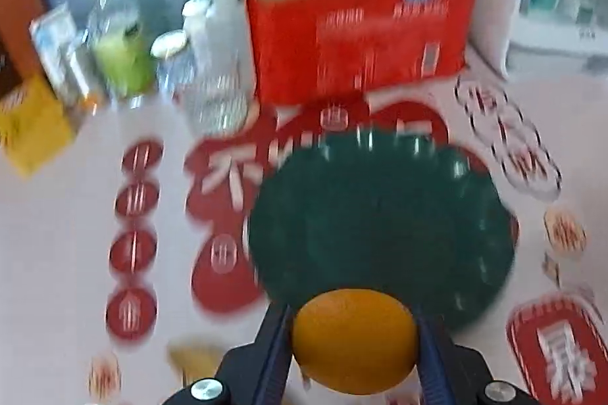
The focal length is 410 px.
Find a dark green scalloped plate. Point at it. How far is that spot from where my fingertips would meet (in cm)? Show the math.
Where the fingertips would meet: pixel (346, 318), depth ≈ 13.1 cm
Dark green scalloped plate: pixel (380, 210), depth ≈ 39.0 cm
Forward = object depth − fingertip depth = 39.0 − 13.1 = 25.9 cm
Right of the fingertips ≈ 3.3 cm
Down from the fingertips ≈ -3.7 cm
Straight-line distance = √(forward² + right² + down²) = √(25.9² + 3.3² + (-3.7)²) = 26.4 cm
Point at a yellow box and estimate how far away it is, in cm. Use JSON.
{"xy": [29, 121], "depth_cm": 42.6}
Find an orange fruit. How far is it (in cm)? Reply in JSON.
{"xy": [354, 341], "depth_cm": 10.8}
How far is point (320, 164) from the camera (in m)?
0.410
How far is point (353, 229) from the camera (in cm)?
37.8
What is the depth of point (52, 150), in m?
0.442
